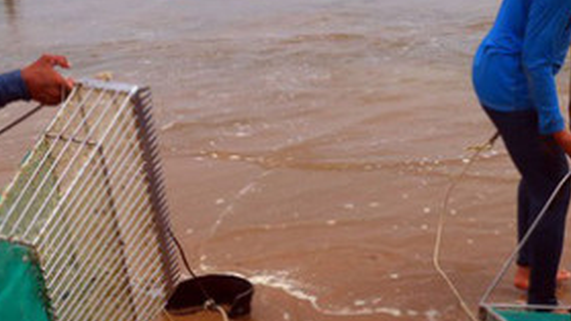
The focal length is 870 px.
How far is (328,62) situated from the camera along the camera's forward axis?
10.5 metres

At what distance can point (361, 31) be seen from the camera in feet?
42.0

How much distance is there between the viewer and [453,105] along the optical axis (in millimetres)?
7868

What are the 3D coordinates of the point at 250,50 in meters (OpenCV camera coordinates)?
(-0.47, -1.51, 11.82)

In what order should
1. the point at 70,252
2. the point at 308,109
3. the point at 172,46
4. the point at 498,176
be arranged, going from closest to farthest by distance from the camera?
the point at 70,252 < the point at 498,176 < the point at 308,109 < the point at 172,46

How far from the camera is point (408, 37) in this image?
468 inches

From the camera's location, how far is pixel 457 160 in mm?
6251

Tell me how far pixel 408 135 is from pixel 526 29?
3778 millimetres

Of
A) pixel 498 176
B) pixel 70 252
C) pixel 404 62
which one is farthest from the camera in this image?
pixel 404 62

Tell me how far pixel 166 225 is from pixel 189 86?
22.6 feet

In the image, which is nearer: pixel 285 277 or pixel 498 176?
pixel 285 277

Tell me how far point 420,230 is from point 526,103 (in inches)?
67.6

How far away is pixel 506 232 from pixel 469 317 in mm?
1118

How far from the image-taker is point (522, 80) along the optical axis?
342 cm

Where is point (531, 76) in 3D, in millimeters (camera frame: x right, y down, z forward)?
(929, -317, 3254)

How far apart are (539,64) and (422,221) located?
2052 mm

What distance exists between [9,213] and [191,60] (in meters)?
9.12

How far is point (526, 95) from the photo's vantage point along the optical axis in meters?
3.42

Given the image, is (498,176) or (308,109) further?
(308,109)

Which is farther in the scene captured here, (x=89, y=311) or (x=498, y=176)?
(x=498, y=176)

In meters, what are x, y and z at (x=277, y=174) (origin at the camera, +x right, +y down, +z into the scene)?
(-0.06, 0.10, 6.16)

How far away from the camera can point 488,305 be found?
3335 millimetres

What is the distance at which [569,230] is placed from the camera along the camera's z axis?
490 centimetres
